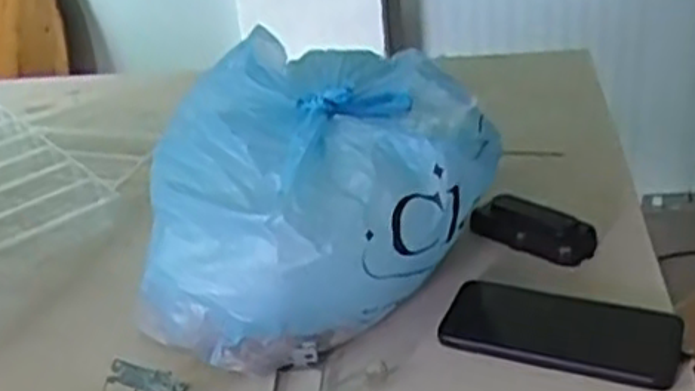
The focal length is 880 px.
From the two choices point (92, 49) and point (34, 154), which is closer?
point (34, 154)

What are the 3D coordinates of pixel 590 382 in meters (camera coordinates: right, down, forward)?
(0.167, 0.129, 0.614)

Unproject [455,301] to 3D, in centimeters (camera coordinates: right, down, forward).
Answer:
(8.7, 8.5, 70.9)

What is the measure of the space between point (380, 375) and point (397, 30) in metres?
1.75

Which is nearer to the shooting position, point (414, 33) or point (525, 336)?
point (525, 336)

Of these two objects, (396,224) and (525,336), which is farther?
(525,336)

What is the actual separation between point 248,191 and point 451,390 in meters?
0.21

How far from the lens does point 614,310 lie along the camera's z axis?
0.68m

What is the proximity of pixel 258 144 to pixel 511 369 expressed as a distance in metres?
0.25

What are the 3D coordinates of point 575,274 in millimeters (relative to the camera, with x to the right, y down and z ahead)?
(190, 66, 740)

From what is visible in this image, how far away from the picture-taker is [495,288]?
722 mm

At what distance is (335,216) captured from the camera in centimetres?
60.9

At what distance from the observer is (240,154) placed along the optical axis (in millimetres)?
673

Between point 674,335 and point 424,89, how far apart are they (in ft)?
0.87

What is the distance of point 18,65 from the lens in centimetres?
199.5

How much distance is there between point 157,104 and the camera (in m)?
1.15

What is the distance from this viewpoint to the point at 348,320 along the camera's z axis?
66.0 centimetres

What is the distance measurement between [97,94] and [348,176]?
68.1 cm

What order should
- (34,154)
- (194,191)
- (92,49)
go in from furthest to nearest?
(92,49) > (34,154) > (194,191)

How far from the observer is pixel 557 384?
621 millimetres

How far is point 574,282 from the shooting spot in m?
0.72

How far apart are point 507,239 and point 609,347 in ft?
0.53

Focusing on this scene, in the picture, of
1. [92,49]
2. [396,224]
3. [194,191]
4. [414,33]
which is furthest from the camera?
[414,33]
